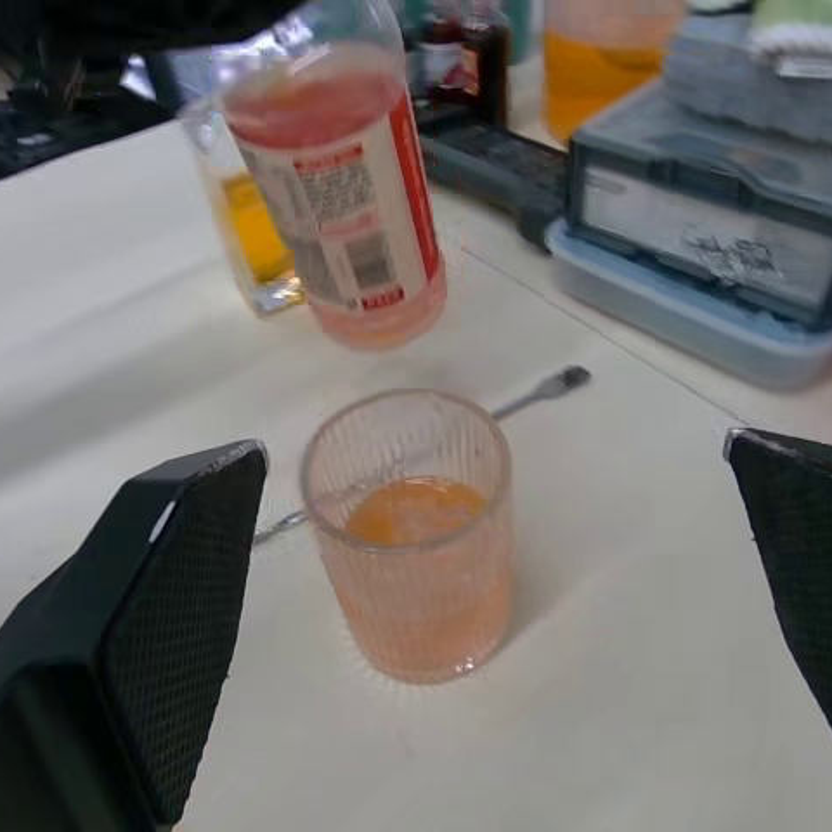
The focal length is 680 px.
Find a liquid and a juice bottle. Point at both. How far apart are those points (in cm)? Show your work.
Liquid: pixel (427, 611), depth: about 22.1 cm
Juice bottle: pixel (319, 117), depth: about 23.0 cm
Gap across the image: about 16.9 cm
Depth gap = 23.0 - 22.1 = 0.9 cm
Straight-line distance = sqrt(gap across the image^2 + depth gap^2) = sqrt(16.9^2 + 0.9^2) = 16.9 cm
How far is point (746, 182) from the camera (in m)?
0.315
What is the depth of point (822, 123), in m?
0.323
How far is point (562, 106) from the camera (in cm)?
53.1
